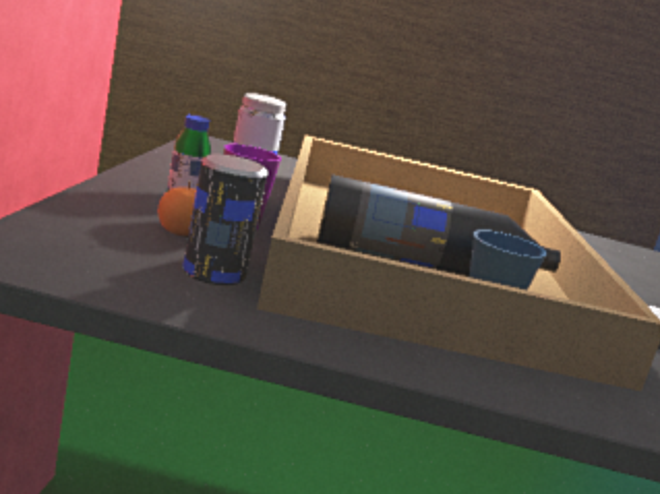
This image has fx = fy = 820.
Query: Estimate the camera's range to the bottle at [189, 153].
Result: Approximately 1.062 m.
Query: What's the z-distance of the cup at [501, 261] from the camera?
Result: Approximately 0.914 m.
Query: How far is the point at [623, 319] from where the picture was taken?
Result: Approximately 0.798 m.
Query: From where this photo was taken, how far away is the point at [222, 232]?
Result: Approximately 0.821 m.
